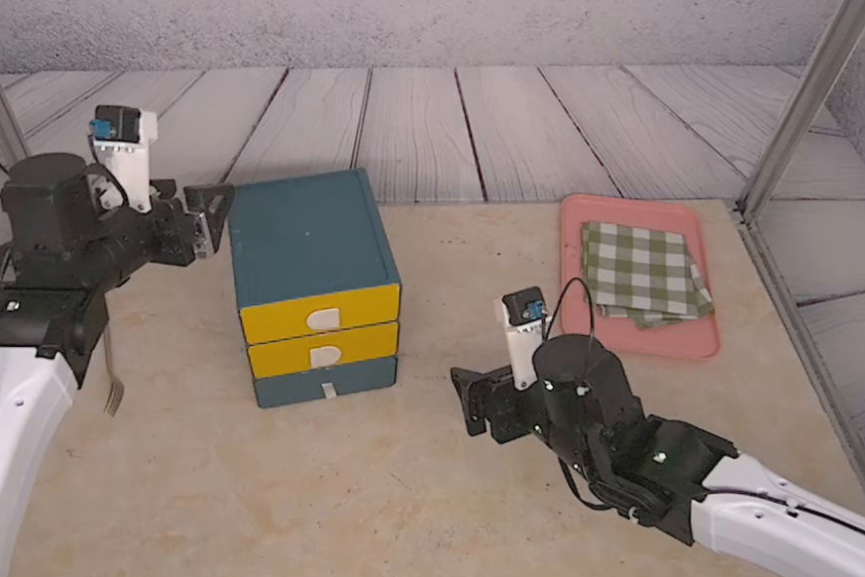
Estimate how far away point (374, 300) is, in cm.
86.7
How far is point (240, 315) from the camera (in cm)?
83.5
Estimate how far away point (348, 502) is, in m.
0.91
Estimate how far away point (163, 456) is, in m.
0.96
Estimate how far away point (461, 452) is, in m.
0.96
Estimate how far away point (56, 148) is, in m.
1.18
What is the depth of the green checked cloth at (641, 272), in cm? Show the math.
Physical span ≈ 17.7 cm
Edge pixels: (582, 272), (700, 272)
Span in the image = 700 − 582 = 118 px
Focal length ≈ 750 px
Distance = focal length × physical span ÷ span in the image = 750 × 17.7 ÷ 118 = 112.5 cm
